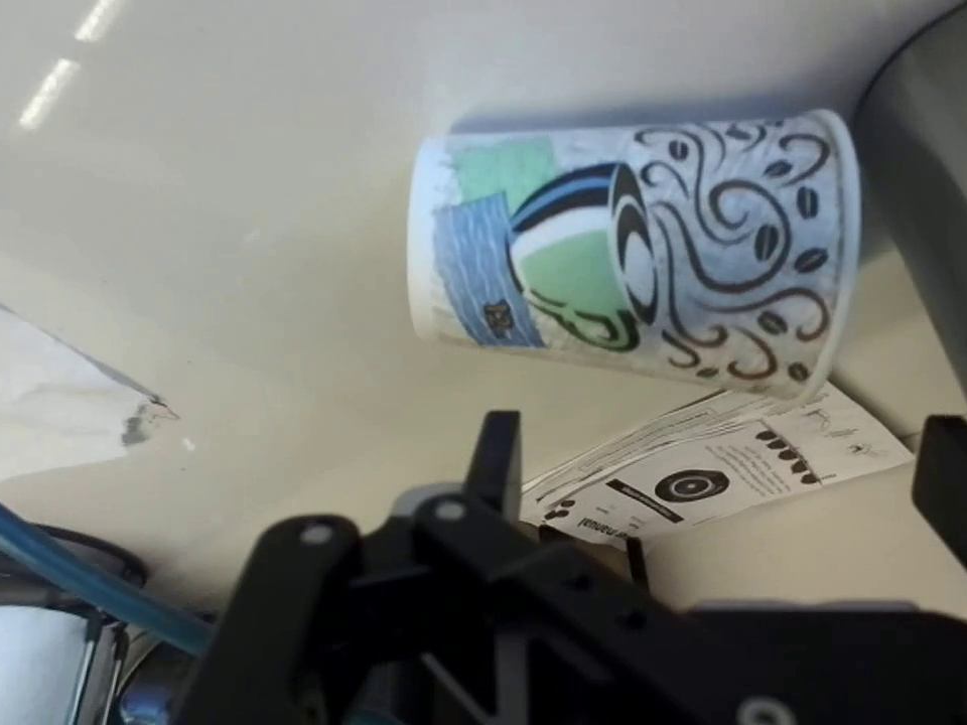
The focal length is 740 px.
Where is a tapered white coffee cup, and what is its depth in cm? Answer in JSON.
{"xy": [625, 253], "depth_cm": 19.7}
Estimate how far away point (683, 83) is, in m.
0.22
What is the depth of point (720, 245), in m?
0.19
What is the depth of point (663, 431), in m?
0.40
